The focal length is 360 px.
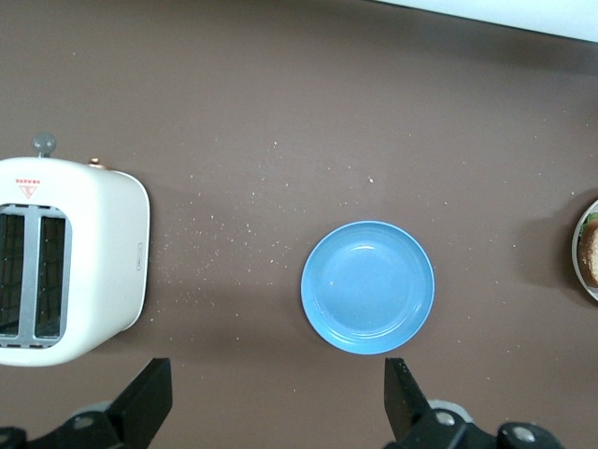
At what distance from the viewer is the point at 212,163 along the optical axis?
0.541 m

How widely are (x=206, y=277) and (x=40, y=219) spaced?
0.753ft

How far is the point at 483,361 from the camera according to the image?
1.864ft

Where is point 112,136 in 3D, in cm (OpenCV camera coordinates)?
(-28.0, -13.6, 53.2)

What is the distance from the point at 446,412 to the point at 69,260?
389mm

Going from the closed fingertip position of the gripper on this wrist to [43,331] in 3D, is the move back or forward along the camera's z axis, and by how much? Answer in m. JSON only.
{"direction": "forward", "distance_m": 0.220}

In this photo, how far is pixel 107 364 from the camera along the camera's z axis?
1.773 ft

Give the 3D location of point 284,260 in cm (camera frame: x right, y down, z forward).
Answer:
(-2.7, 4.9, 55.0)

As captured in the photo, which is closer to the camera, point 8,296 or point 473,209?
point 8,296

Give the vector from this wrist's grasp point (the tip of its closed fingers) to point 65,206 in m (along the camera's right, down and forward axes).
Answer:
(-0.234, -0.085, 0.207)

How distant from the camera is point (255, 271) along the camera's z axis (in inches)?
21.58

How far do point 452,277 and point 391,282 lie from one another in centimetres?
10.2

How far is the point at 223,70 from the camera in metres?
0.537

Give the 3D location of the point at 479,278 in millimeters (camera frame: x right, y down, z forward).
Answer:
(278, 78, 565)

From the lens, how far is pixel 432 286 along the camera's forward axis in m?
0.537

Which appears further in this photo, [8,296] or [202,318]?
[202,318]

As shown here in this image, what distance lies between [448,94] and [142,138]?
468 millimetres

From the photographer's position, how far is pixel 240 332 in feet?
1.801

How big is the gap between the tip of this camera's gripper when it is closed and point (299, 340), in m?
0.404

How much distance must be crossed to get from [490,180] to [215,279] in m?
0.451

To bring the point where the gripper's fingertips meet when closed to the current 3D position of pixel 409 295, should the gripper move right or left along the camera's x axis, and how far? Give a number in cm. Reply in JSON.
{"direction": "right", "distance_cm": 17.3}

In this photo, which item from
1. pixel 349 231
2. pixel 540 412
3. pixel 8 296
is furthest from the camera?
pixel 540 412

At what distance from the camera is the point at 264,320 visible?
0.550 metres

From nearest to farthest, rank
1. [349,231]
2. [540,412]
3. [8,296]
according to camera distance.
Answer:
[8,296] → [349,231] → [540,412]

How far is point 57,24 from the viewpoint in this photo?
52.3cm

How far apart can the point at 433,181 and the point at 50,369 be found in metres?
0.644
